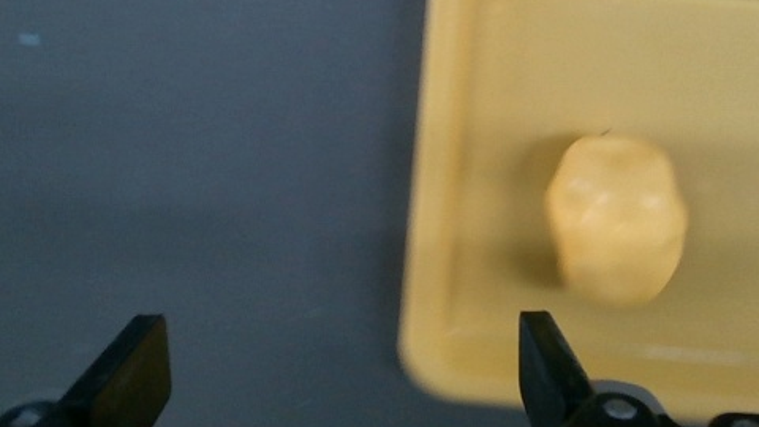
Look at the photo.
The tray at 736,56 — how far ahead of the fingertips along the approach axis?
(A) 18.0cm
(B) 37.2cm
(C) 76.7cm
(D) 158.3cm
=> A
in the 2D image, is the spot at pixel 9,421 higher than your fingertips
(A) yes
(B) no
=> B
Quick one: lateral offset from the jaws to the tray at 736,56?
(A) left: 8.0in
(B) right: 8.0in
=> B
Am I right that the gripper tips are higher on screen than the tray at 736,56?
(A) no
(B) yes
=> A
